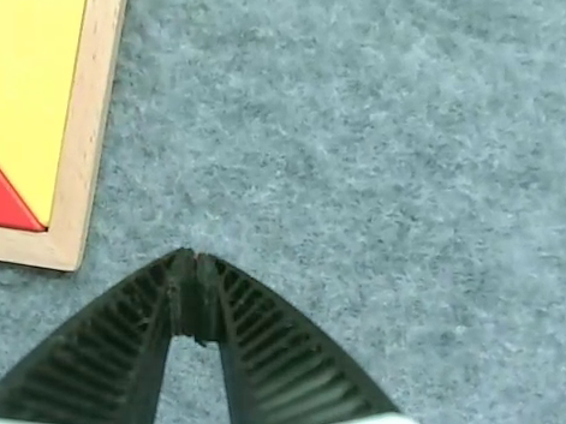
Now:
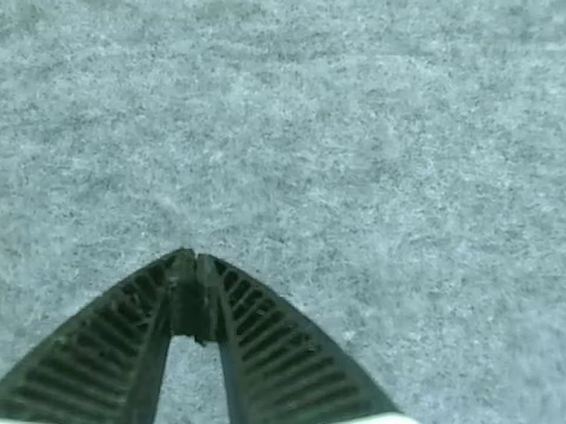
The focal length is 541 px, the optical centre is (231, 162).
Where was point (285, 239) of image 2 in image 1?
[417, 218]
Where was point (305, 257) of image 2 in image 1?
[430, 241]
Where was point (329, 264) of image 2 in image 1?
[452, 255]
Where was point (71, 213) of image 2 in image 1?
[214, 130]
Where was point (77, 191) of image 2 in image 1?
[225, 110]
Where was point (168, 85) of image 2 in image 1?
[347, 27]
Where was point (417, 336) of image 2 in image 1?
[512, 348]
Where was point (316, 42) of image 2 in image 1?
[511, 27]
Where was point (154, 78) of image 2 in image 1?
[335, 15]
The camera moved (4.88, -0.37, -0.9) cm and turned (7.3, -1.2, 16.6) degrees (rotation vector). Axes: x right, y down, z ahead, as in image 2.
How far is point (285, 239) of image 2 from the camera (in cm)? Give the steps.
Same point in image 1: (417, 218)
Lens distortion: small
Corrected for the turn = (417, 218) rotated by (-7.3, 1.2, -16.6) degrees = (451, 230)
Shift in x = 451 - 285 = 166 px
Pixels from centre = 451 - 231 = 220 px
Depth = (focal length * move right - pixels from centre * move ahead) / shift = (541 * 4.88 - 220 * (-0.9)) / 166 = (2640.08 - (-198)) / 166 = 2838.08 / 166 = 17.1 cm
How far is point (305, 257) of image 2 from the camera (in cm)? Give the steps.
Same point in image 1: (430, 241)
Lens distortion: small
Corrected for the turn = (430, 241) rotated by (-7.3, 1.2, -16.6) degrees = (472, 249)
Shift in x = 472 - 305 = 167 px
Pixels from centre = 472 - 231 = 241 px
Depth = (focal length * move right - pixels from centre * move ahead) / shift = (541 * 4.88 - 241 * (-0.9)) / 167 = (2640.08 - (-216.9)) / 167 = 2856.98 / 167 = 17.1 cm
